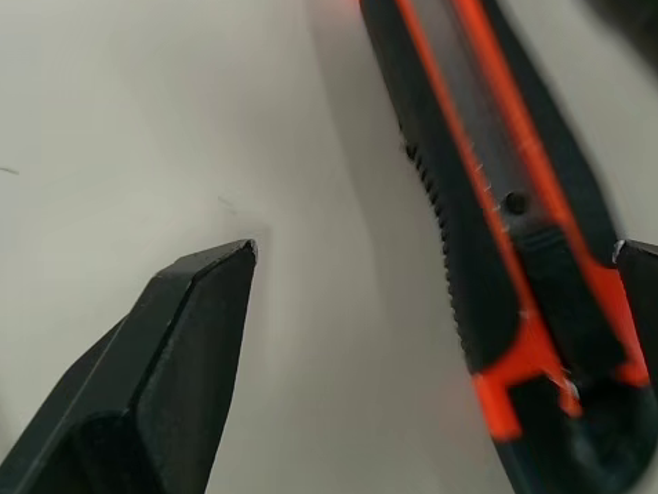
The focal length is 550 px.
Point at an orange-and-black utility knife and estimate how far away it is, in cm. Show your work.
Position in the image: (527, 231)
Edges: (439, 218), (591, 172)
Size in the image = √((591 - 439)² + (218 - 172)²) = 159 px
Actual size ≈ 3.1 cm
Distance = focal length · actual size / size in the image = 550 · 3.1 / 159 = 10.7 cm
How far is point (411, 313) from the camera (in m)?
0.110
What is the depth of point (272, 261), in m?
0.111
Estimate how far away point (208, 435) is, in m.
0.075
